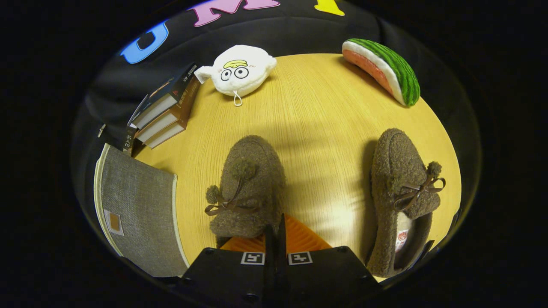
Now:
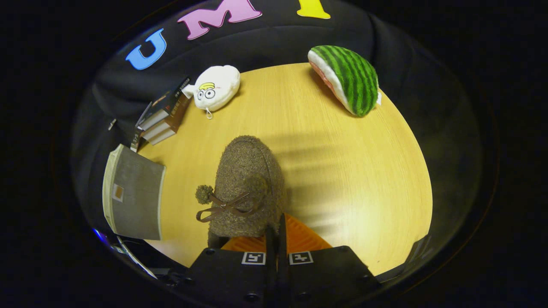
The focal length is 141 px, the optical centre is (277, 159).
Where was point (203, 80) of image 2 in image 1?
[227, 58]
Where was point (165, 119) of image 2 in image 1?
[170, 110]
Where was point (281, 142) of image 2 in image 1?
[357, 131]
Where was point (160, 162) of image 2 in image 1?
[168, 169]
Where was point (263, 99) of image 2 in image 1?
[307, 84]
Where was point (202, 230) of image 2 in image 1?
hidden
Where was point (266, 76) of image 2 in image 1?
[295, 63]
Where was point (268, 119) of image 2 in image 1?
[328, 106]
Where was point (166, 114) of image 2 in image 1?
[172, 102]
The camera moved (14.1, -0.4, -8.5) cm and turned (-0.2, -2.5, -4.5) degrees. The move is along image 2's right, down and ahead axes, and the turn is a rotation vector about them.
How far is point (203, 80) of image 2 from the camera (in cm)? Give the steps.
Same point in image 1: (227, 58)
Lens distortion: too large to triangulate
Estimated depth ≈ 32.3 cm
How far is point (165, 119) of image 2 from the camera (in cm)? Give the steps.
Same point in image 1: (170, 110)
Lens distortion: too large to triangulate
Estimated depth ≈ 33.0 cm
